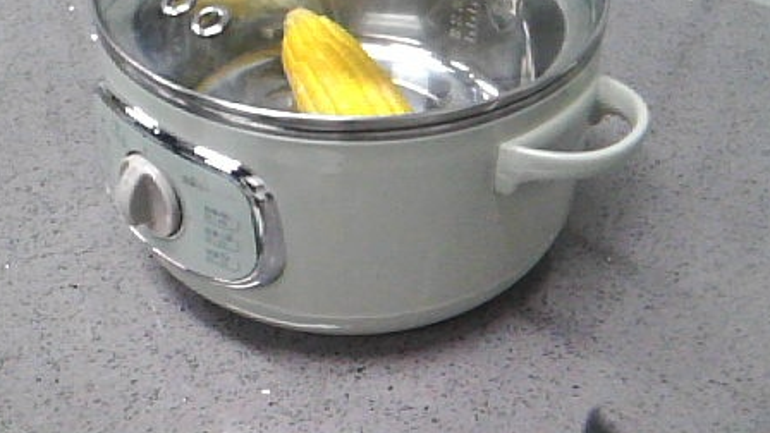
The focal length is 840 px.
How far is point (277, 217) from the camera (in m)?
0.347
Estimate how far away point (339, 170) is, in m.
0.329
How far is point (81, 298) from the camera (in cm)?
44.7
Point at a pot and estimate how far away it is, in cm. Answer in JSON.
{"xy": [306, 220], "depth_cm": 34.6}
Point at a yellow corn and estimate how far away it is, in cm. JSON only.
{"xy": [332, 74], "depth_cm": 43.2}
